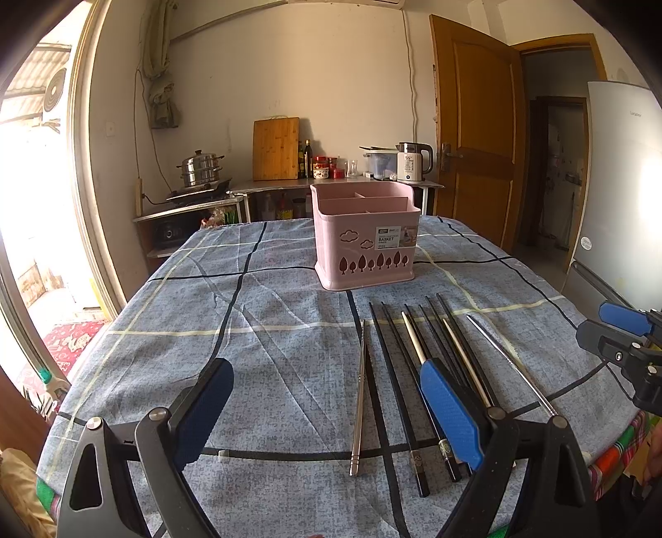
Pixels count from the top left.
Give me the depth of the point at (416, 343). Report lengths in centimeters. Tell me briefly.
The z-distance from the camera to the point at (416, 343) is 26.1 centimeters.

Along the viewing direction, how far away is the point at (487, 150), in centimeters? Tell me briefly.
The camera sees the point at (487, 150) at a depth of 125.8 centimeters.

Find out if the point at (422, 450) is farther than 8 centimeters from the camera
yes

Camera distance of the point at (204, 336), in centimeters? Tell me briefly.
The point at (204, 336) has a depth from the camera of 28.1 centimeters.

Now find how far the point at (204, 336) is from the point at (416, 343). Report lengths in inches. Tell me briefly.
Going straight from the point at (416, 343) to the point at (204, 336) covers 9.7 inches.

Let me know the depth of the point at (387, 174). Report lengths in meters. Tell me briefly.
The point at (387, 174) has a depth from the camera of 1.452 meters.

